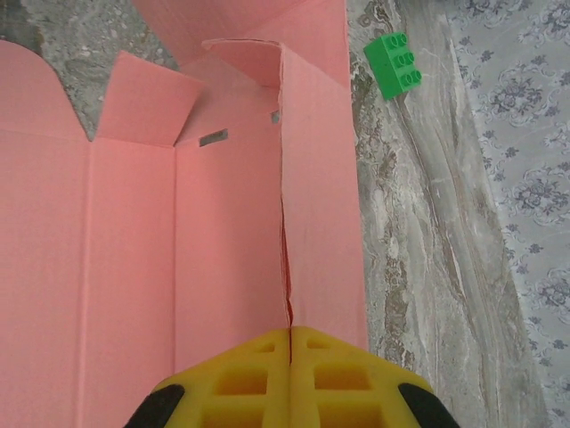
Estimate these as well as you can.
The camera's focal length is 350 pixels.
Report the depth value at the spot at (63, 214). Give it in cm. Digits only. 14.6
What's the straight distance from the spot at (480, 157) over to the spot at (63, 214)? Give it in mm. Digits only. 397
